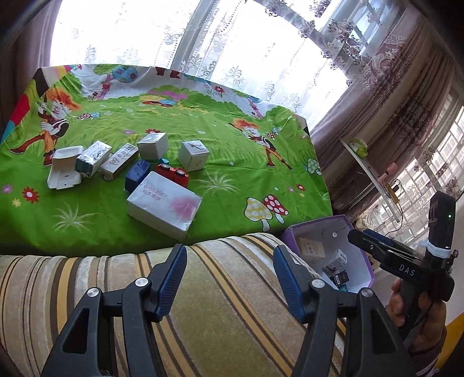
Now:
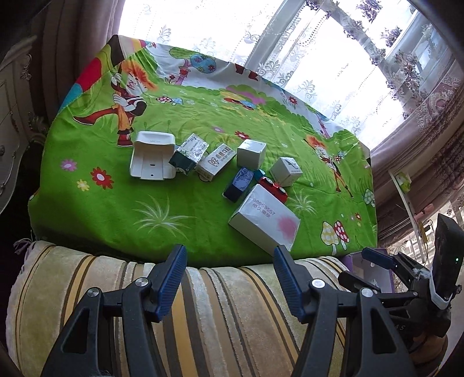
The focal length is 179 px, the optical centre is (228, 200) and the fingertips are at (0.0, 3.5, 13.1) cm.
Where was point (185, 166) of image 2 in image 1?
[86, 170]
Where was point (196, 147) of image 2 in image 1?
[96, 151]
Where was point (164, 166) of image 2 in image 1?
[76, 174]
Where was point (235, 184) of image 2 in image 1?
[128, 176]
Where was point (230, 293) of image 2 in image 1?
[109, 273]
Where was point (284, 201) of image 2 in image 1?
[184, 183]
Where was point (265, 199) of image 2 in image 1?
[158, 184]
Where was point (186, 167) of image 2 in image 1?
[86, 170]
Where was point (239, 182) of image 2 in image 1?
[134, 173]
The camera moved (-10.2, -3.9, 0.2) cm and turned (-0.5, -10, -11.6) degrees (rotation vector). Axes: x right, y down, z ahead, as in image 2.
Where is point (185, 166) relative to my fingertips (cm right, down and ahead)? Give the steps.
Match in image 1: (86, 170)
Lens distortion: too large to triangulate
Depth by eye ≈ 22.8 cm
Right of the camera = (x − centre x) × depth / focal length = (185 − 228) × 22.8 / 179 = -5.5 cm
Down from the camera = (y − centre y) × depth / focal length = (166 − 200) × 22.8 / 179 = -4.3 cm
From the fingertips = (right, down, depth) − fingertips = (-5.5, -4.3, 22.8) − (0.0, 3.5, 13.1) = (-5.5, -7.8, 9.7) cm
Between the fingers? no
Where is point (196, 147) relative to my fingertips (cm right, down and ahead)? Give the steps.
Match in image 1: (96, 151)
Lens distortion: too large to triangulate
Depth by eye ≈ 24.9 cm
Right of the camera ≈ -4.7 cm
Down from the camera ≈ -7.7 cm
From the fingertips = (right, down, depth) − fingertips = (-4.7, -7.7, 24.9) − (0.0, 3.5, 13.1) = (-4.7, -11.2, 11.8) cm
Between the fingers? no
